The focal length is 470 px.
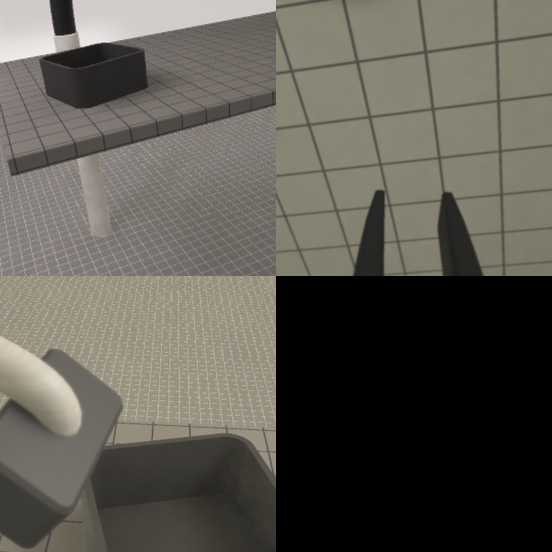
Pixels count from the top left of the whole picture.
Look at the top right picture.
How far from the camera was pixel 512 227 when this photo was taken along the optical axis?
16.64 inches

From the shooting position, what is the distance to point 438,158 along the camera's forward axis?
372mm

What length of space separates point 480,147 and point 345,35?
13.5 centimetres

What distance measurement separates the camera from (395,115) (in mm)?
346

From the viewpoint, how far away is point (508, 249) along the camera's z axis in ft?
1.444

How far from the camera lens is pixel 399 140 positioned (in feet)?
1.182

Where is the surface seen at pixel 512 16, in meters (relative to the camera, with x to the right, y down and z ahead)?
(0.061, -0.076, 0.303)

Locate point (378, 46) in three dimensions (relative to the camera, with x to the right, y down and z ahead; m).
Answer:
(-0.023, -0.060, 0.312)

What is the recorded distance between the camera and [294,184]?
38.5 centimetres

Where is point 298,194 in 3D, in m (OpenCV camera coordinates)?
(-0.097, 0.048, 0.393)

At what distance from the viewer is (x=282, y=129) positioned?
351mm

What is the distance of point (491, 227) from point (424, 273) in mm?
85

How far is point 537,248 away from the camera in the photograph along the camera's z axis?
44.0cm

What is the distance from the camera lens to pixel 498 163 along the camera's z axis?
37.7 centimetres
